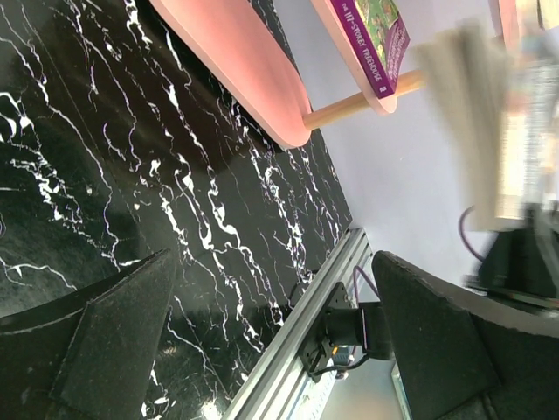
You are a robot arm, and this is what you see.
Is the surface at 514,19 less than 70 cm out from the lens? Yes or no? Yes.
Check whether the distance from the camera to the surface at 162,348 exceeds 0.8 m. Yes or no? No.
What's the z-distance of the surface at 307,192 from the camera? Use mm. ~658 mm.
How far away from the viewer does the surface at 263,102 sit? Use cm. ~53.5 cm.
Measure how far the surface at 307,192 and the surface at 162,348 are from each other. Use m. ~0.399 m.
